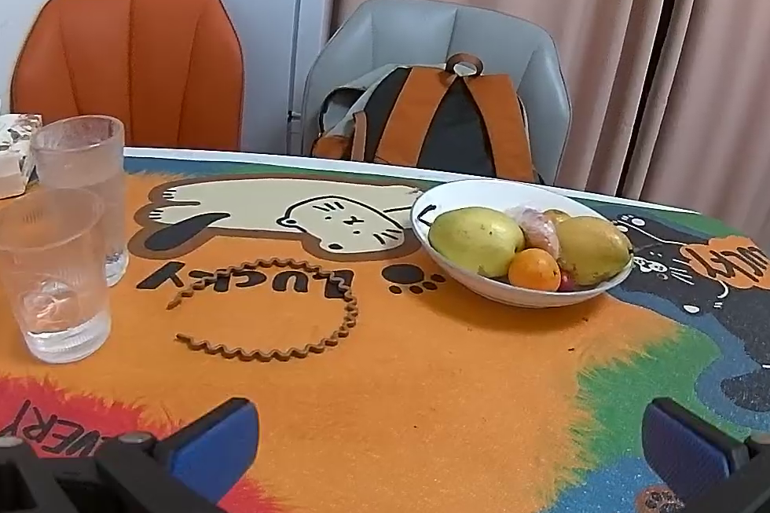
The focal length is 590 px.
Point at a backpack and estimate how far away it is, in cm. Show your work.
Pixel: (456, 117)
Edges: (328, 97), (526, 121)
Span in the image = sqrt((526 - 328)**2 + (121 - 97)**2) = 199 px
True span ~ 33.9 cm
Depth = focal length * true span / span in the image = 590 * 33.9 / 199 = 100.5 cm
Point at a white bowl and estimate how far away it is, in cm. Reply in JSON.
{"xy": [530, 298], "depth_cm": 45.1}
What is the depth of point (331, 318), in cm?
43.7
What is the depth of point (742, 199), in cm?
200.2
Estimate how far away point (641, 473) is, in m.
0.35
